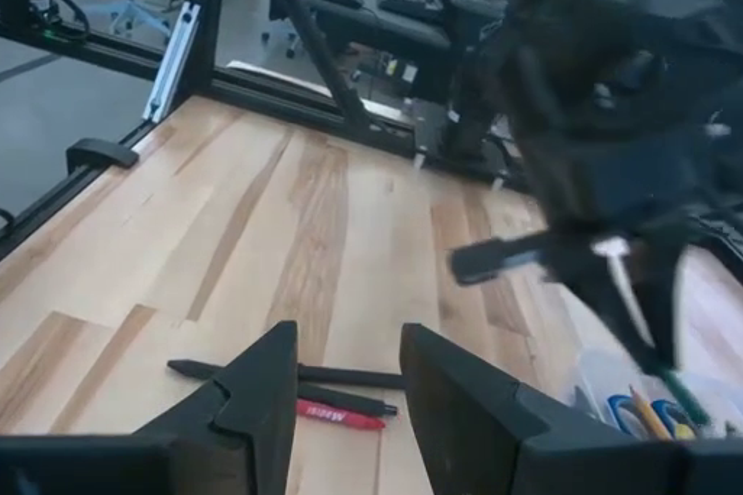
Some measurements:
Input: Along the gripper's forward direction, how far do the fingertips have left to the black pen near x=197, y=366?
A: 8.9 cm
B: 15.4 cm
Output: B
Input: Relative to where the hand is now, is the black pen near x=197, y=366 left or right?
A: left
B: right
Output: A
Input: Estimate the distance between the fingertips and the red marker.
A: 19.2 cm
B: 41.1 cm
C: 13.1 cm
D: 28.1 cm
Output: A
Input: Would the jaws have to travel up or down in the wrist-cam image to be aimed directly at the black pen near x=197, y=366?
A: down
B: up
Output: A
